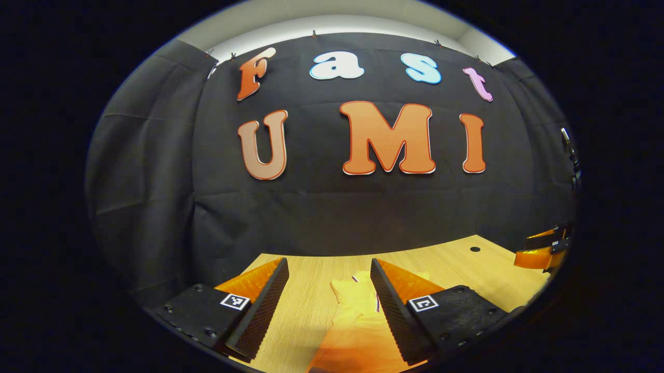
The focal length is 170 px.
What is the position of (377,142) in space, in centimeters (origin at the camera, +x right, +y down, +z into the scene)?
(16.8, -19.3, 55.8)

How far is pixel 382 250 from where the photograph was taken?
2.124ft

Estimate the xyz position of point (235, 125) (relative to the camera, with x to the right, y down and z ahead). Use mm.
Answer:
(-453, -346, 635)

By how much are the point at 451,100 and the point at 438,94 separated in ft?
0.235

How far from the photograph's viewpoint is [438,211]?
0.582 meters

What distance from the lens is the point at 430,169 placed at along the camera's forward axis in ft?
1.794

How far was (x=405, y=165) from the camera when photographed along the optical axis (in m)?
0.557

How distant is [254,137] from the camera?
2.043 ft

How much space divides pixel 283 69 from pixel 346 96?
1.196ft

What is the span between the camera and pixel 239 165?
65.8cm

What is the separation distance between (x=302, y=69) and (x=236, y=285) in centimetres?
84.5

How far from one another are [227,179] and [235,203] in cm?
13.8

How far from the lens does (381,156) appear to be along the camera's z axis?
0.565 meters

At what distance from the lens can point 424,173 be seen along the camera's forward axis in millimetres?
561

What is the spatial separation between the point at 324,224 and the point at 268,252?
325mm

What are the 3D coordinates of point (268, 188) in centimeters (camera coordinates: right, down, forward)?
(-25.5, -0.6, 64.2)

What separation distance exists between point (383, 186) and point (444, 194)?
0.902ft

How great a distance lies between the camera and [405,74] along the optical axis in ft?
1.651
